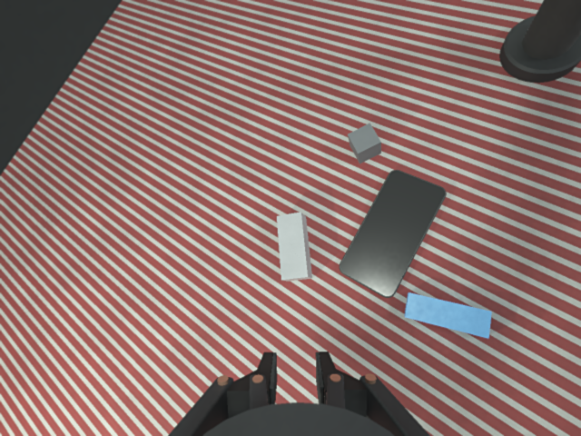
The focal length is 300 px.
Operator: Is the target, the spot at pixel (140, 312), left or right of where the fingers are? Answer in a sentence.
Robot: Relative to the end effector, the spot at pixel (140, 312) falls on the left.
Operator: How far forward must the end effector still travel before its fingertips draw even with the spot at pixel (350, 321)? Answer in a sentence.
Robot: For the fingertips to be even with the spot at pixel (350, 321), the arm must advance 21.5 centimeters.
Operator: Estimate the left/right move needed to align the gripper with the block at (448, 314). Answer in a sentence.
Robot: The arm's lateral step to align the jaws with the block at (448, 314) is 17.2 centimeters to the right.
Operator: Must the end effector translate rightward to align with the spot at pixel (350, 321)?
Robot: Yes.
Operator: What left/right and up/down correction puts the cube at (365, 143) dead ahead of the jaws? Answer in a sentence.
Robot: The end effector points straight at the cube at (365, 143) after shifting 9.4 centimeters to the right and 13.5 centimeters up.
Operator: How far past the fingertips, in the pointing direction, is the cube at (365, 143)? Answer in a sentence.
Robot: The fingertips would draw even with the cube at (365, 143) after a forward move of 27.0 centimeters.
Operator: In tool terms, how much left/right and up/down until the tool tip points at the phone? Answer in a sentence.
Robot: In the plane perpendicular to the gripper's axis, the tool must move to align with the phone by 12.5 centimeters to the right and 2.1 centimeters up.
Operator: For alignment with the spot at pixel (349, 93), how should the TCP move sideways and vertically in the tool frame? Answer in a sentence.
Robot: Aligning the claw with the spot at pixel (349, 93) in the end effector's frame takes 8.5 centimeters to the right and 21.7 centimeters up.
